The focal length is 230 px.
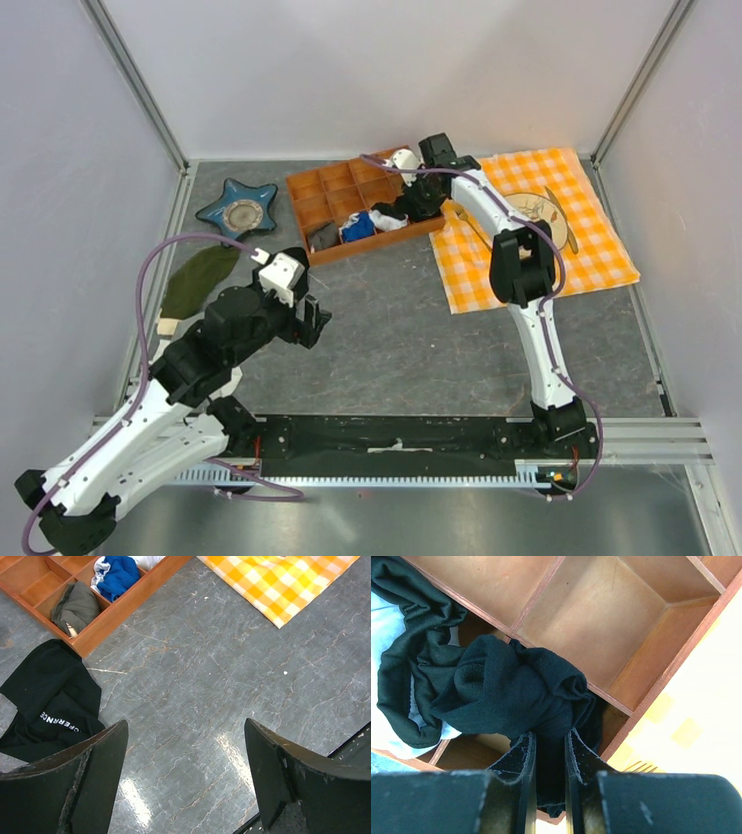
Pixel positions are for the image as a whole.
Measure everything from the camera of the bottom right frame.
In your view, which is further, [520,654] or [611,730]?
[611,730]

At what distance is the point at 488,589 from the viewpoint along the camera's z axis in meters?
0.140

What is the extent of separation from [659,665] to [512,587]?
103mm

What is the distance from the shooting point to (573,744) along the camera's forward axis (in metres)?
0.102

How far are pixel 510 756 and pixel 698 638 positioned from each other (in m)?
0.121

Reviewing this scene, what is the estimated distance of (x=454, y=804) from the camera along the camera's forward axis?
0.031 metres

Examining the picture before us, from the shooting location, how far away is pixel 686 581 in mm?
132

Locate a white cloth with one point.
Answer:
[388, 625]

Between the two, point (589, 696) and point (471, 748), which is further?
point (471, 748)

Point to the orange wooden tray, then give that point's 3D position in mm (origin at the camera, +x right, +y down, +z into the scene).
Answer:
(603, 614), at (33, -57, 158)

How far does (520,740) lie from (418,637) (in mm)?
67

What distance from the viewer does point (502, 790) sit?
1.68 inches

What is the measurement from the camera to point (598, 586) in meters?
0.152

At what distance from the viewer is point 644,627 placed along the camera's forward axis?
16.5cm

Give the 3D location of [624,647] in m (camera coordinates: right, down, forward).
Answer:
(0.051, -0.035, 0.167)

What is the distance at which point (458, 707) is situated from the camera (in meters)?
0.097

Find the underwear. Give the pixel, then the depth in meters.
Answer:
(504,689), 0.097 meters

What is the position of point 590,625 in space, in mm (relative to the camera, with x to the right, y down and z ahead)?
(24, -49, 159)

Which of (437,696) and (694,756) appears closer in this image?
(437,696)

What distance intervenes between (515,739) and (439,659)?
0.175 feet
